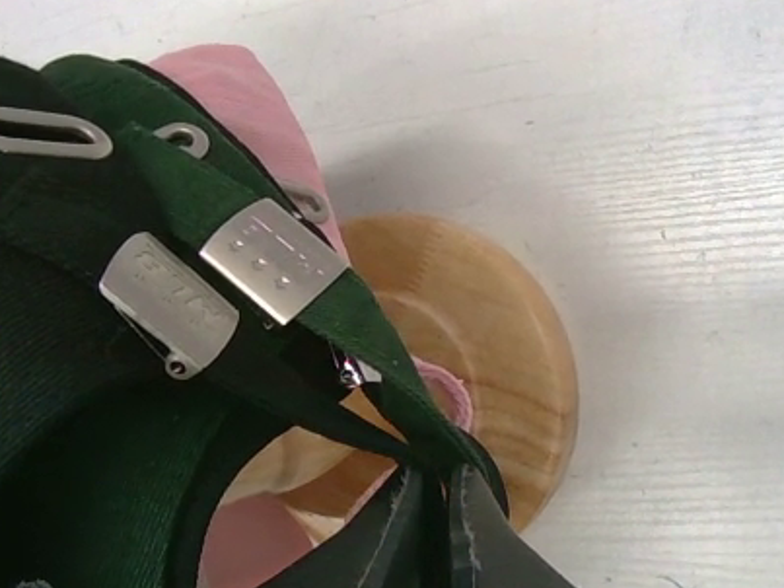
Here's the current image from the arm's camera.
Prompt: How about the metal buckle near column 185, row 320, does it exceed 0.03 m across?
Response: No.

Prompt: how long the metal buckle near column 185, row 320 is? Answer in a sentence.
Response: The maximum extent of the metal buckle near column 185, row 320 is roughly 0.026 m.

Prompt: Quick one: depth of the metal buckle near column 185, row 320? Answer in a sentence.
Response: Measured from the camera, the metal buckle near column 185, row 320 is 0.140 m away.

